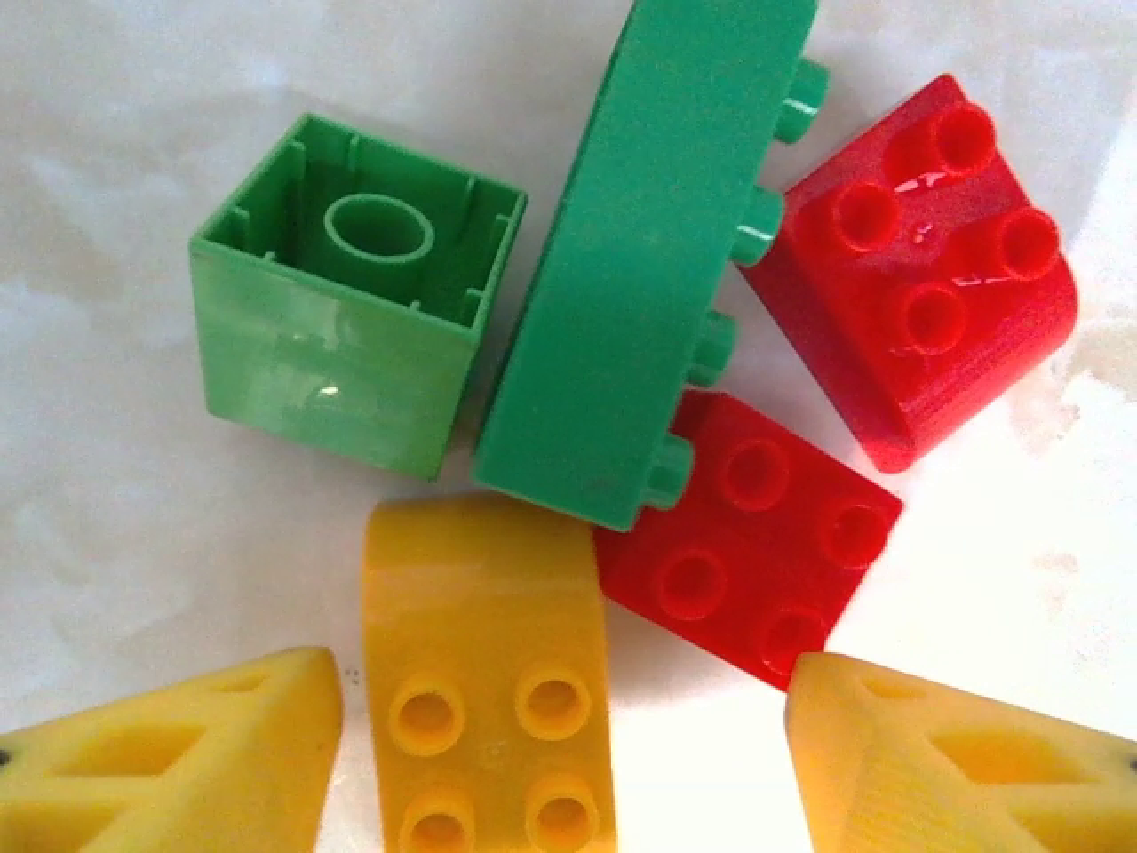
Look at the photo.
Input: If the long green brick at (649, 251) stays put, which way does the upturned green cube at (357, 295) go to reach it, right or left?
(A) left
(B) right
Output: (B)
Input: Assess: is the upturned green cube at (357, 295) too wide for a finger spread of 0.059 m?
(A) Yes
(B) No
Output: (B)
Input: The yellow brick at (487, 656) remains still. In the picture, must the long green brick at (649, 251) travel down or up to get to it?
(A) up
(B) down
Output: (B)
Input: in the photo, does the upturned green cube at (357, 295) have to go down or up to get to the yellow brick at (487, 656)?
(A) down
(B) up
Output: (A)
